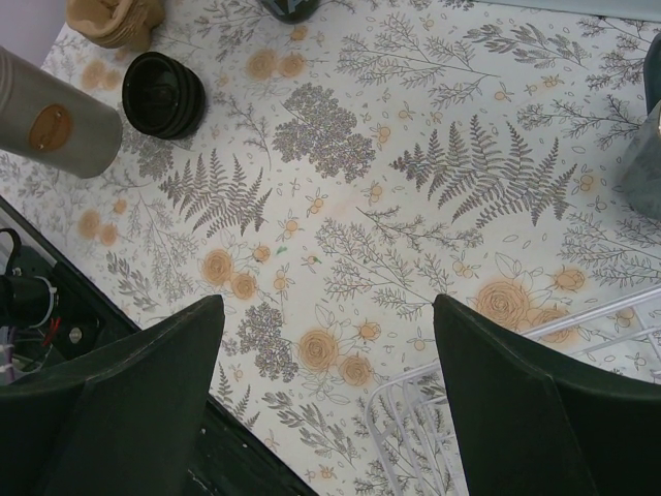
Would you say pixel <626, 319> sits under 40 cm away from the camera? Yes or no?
Yes
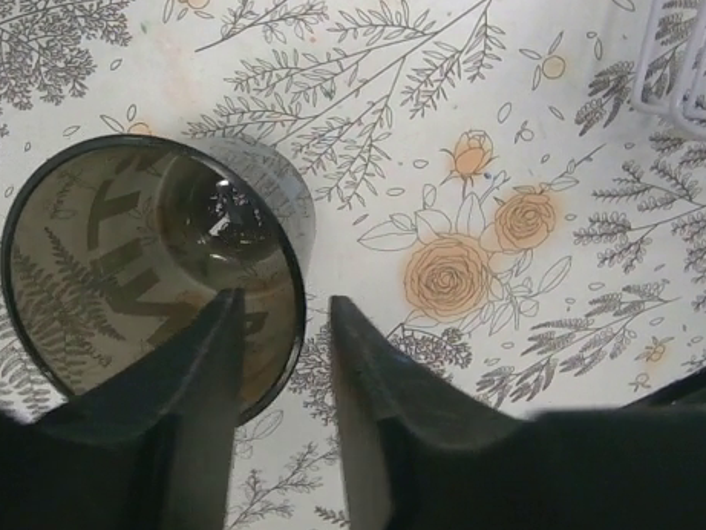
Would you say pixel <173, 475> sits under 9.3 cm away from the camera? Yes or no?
Yes
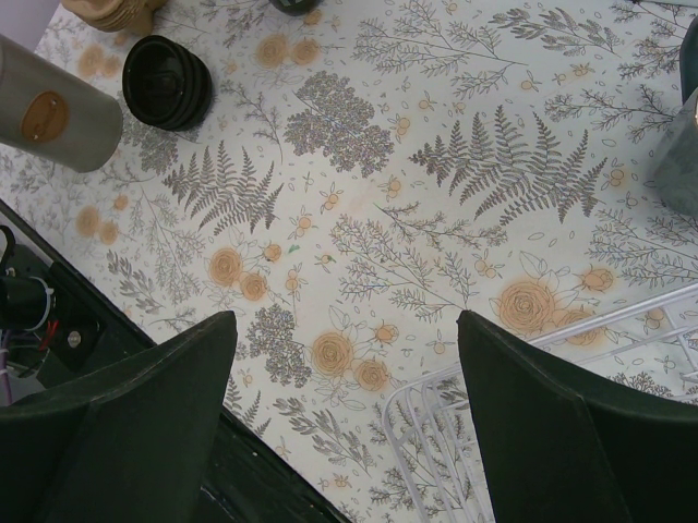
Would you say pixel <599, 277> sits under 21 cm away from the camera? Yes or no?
No
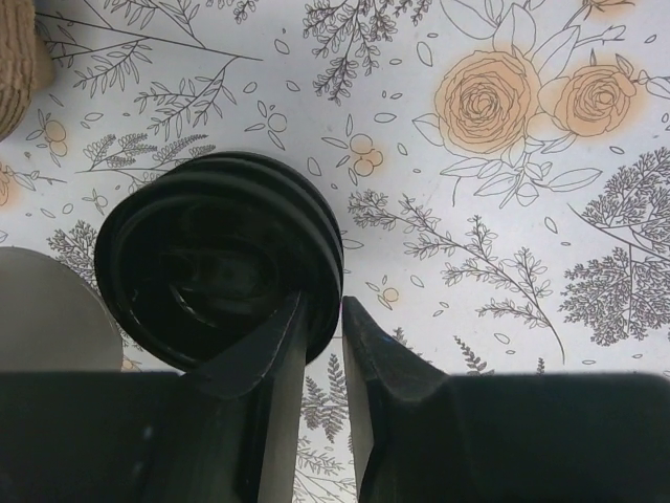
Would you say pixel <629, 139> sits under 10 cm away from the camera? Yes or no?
No
